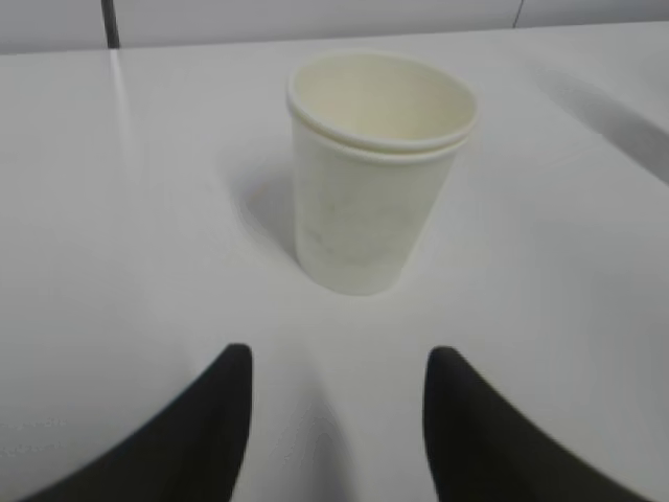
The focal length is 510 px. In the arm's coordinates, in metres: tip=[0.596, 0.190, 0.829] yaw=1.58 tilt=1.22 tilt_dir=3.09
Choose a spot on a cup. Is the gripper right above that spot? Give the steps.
Cup: pixel (372, 179)
Going straight down, the gripper lands at: (307, 486)
Error right in the image ≈ 0.010 m
Error up in the image ≈ 0.072 m
Image right, in the arm's axes = (cos(yaw), sin(yaw)) = (cos(1.58), sin(1.58)) = (-0.009, 1.000)
Image up, in the arm's axes = (-sin(yaw), cos(yaw)) = (-1.000, -0.009)
Move = error right × image right + error up × image up = 0.010 × (-0.009, 1.000) + 0.072 × (-1.000, -0.009) = (-0.072, 0.009) m
Goal = tip + move = (0.596, 0.190) + (-0.072, 0.009) = (0.524, 0.199) m
Distance to move = √((-0.072)² + 0.009²) = 0.073 m
Lined up (within 0.02 m)? 0.073 ≥ 0.02, so no
